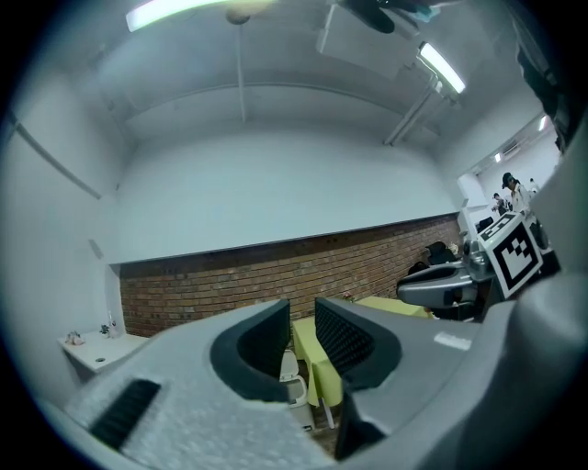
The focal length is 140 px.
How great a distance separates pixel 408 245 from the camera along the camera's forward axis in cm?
147.4

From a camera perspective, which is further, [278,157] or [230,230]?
[278,157]

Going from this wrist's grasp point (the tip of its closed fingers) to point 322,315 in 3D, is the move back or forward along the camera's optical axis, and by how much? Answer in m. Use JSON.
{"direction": "back", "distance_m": 0.020}

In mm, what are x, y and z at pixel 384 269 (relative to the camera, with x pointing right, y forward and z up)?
(937, 1320, -394)

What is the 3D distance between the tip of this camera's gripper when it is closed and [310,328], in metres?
0.960

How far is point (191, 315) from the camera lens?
35.85 inches

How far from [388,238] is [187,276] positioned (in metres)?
2.087

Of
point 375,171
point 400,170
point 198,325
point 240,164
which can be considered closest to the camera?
point 198,325

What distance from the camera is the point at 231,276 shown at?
107.5cm

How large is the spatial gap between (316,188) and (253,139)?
36.75 inches

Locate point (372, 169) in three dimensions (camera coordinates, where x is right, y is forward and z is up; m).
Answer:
(0.953, 1.537, 0.804)

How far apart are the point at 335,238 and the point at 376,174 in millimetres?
1006

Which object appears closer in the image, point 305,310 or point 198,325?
point 198,325

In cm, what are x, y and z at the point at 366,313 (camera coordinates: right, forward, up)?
(3.7, 6.3, -4.3)

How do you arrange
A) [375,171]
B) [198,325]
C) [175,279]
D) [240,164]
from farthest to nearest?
1. [375,171]
2. [240,164]
3. [175,279]
4. [198,325]

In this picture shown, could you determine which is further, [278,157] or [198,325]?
[278,157]

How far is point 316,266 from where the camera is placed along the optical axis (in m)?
1.221

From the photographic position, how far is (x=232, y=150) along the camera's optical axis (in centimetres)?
126.8

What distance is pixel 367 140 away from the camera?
5.628ft

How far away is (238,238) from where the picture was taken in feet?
3.407

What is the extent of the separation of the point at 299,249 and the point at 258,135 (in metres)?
1.366

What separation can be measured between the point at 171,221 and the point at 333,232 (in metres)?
1.442

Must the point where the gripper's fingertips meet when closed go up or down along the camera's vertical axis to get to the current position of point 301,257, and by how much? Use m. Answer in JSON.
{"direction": "down", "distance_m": 0.167}

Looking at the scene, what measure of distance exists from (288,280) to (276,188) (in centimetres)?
82.1

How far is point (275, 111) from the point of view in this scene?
1451 mm

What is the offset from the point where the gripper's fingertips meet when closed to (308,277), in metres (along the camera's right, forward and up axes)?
(0.090, 1.070, -0.341)

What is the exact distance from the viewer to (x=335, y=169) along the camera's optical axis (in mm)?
1415
